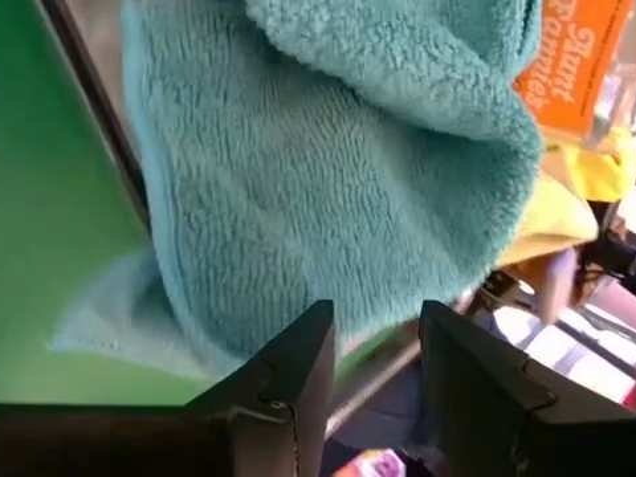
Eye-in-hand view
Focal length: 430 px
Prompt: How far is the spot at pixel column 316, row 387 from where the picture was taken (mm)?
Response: 73 millimeters.

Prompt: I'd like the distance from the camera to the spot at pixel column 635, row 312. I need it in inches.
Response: 102.0 inches.

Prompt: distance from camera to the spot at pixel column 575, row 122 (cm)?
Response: 18.9 centimeters.

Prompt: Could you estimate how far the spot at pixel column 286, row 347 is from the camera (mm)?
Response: 76 millimeters.

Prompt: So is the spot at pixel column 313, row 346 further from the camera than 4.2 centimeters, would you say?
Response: Yep.

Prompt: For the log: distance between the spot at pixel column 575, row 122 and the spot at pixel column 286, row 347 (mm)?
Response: 180 millimeters.

